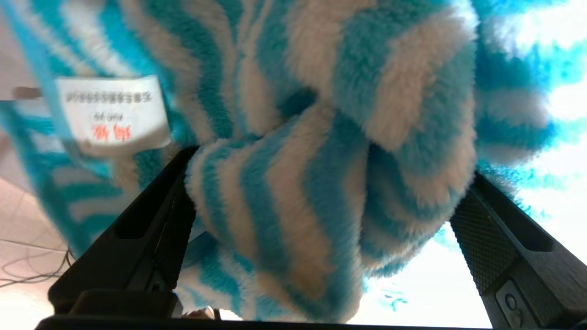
Q1. Distance, pixel (1, 68) to pixel (13, 65), in cm? Return JSON.
A1. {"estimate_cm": 0.7}

Q2. For this image, determine the depth of pixel (4, 77). Answer in cm. Return JSON.
A2. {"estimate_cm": 13.6}

Q3. How far is pixel (1, 68) from me, looking through this camera, in cm? Return JSON.
A3. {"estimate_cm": 13.4}

Q4. Tell me if pixel (13, 65) is nearer to the camera than 8 cm. Return JSON.
A4. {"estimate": false}

